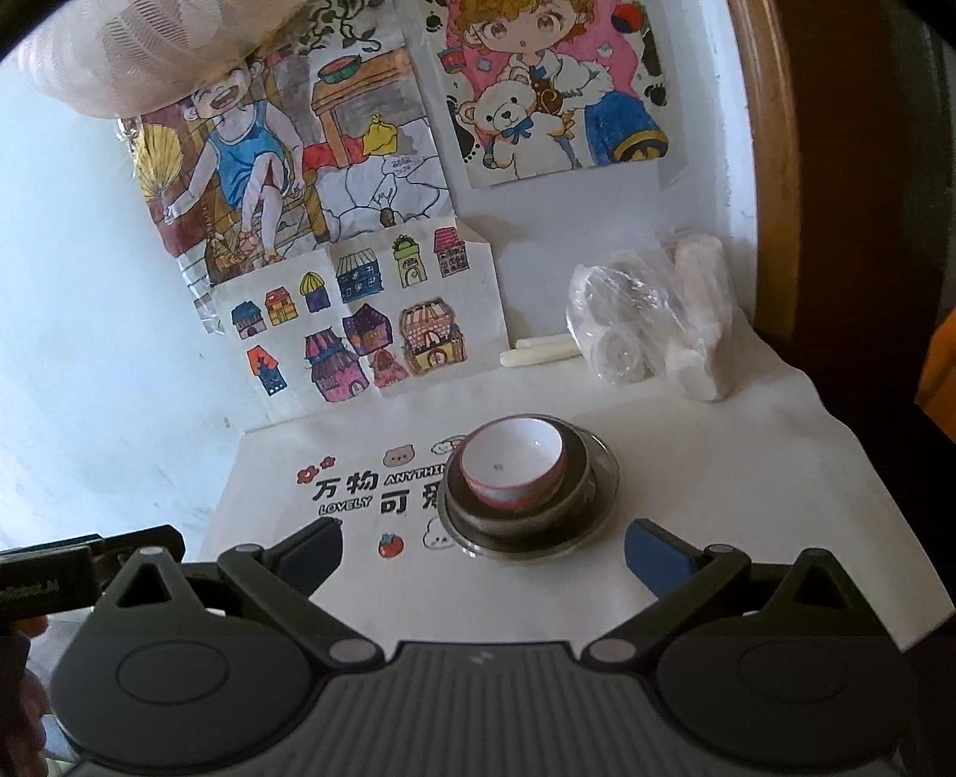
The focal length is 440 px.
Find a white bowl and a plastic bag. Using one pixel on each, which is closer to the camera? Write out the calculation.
White bowl: pixel (512, 462), depth ≈ 36.9 cm
Plastic bag: pixel (655, 311), depth ≈ 43.8 cm
Depths: 36.9 < 43.8
Closer: white bowl
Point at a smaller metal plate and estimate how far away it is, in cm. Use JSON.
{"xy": [575, 527], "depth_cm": 34.2}
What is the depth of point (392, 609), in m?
0.356
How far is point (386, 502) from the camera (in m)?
0.463
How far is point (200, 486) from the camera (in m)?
0.706
